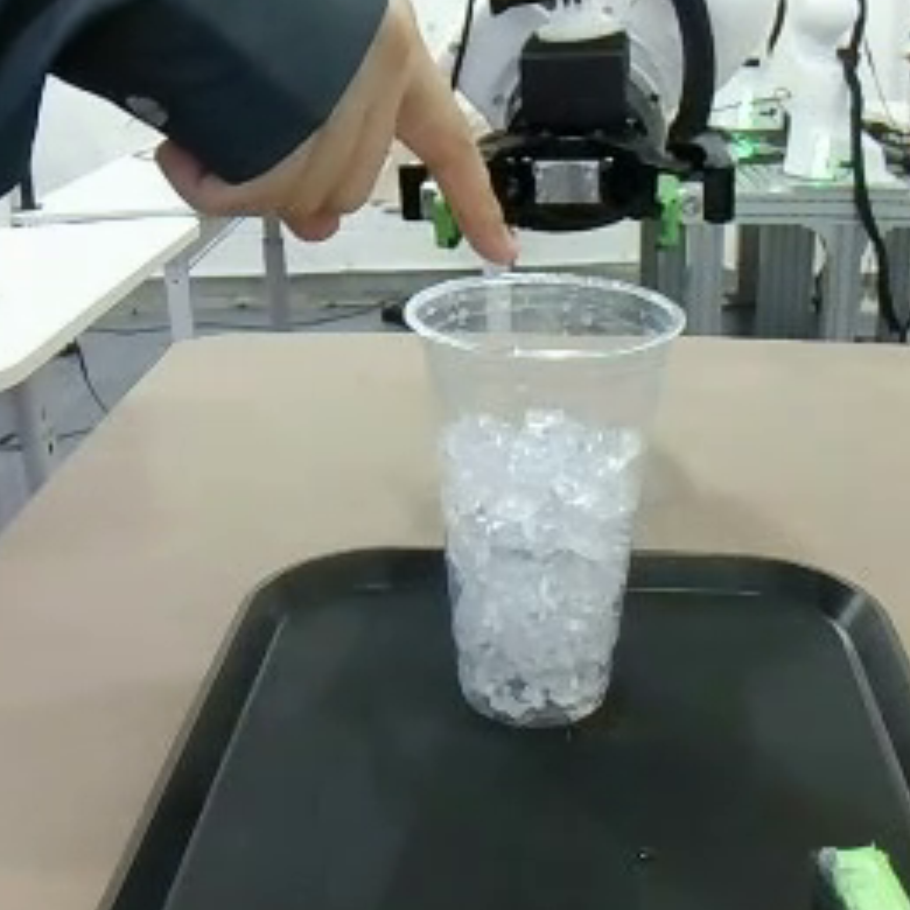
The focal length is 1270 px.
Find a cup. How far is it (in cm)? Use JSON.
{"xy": [544, 505], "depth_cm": 40.7}
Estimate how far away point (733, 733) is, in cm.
44.6
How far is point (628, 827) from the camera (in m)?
0.401
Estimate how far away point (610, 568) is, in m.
0.428
